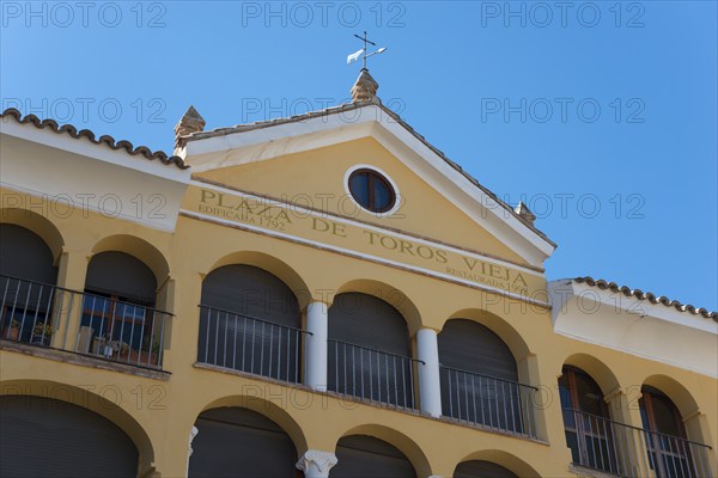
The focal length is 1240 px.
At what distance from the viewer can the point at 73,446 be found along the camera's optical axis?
1672 cm

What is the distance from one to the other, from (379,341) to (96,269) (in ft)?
15.6

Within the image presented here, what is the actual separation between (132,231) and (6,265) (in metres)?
1.87

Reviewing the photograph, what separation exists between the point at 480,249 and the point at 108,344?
7169 mm

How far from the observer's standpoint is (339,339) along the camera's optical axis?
64.8ft

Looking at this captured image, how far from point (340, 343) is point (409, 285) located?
66.1 inches

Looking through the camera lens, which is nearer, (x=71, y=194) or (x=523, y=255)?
(x=71, y=194)

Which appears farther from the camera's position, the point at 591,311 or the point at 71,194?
the point at 591,311

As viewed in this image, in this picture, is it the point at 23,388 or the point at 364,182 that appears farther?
the point at 364,182

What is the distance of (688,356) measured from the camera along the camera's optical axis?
2231 centimetres

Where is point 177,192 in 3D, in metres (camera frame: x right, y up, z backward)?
(-2.74, 0.70, -18.77)

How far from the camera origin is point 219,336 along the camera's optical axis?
18719mm

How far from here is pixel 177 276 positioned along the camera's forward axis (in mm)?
18531

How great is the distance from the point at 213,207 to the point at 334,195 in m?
2.31

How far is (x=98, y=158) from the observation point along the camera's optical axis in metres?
18.0

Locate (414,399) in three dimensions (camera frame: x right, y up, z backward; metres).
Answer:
(0.88, -2.56, -19.75)

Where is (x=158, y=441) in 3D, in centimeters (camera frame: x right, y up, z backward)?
(-272, -275, -1688)

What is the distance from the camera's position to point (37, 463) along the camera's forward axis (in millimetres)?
16359

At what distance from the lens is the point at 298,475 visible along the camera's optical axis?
18094 millimetres

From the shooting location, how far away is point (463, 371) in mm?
20375

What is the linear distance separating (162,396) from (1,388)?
2157mm
